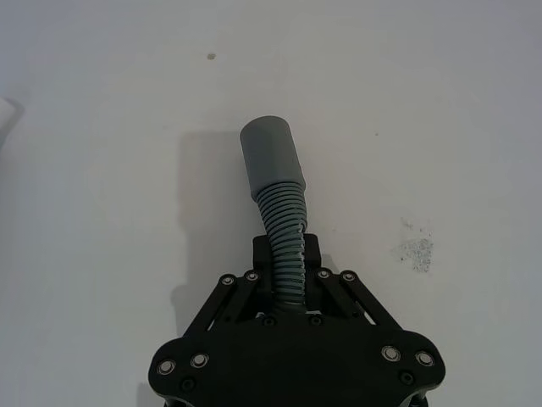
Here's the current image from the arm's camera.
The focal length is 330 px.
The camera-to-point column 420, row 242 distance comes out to 18 centimetres.
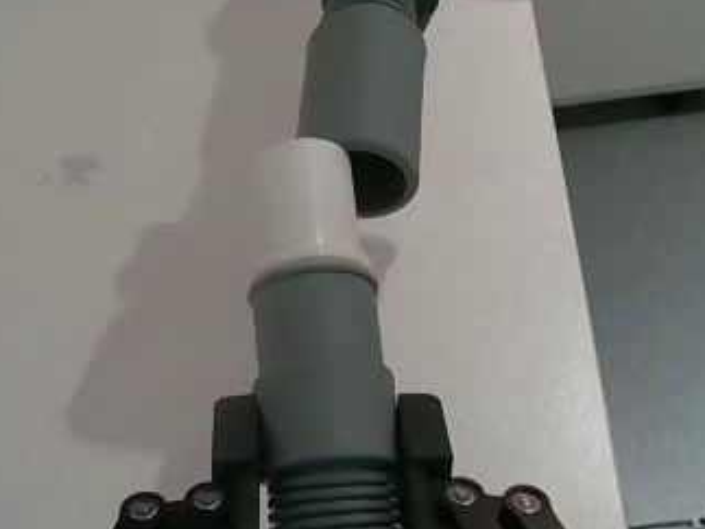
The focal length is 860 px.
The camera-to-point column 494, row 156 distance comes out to 37 centimetres.
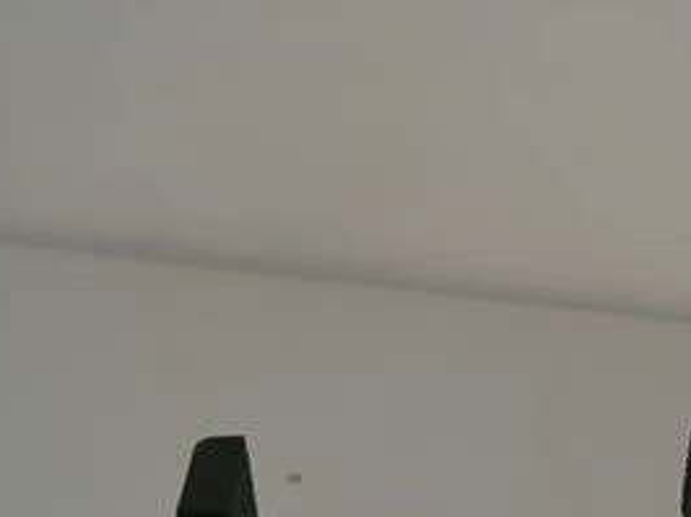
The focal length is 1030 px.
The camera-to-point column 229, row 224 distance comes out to 51 centimetres.
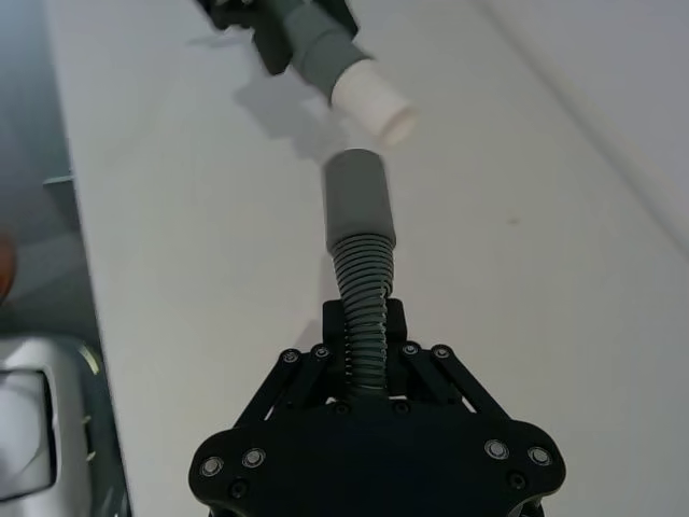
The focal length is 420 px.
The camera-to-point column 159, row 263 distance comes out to 29 centimetres.
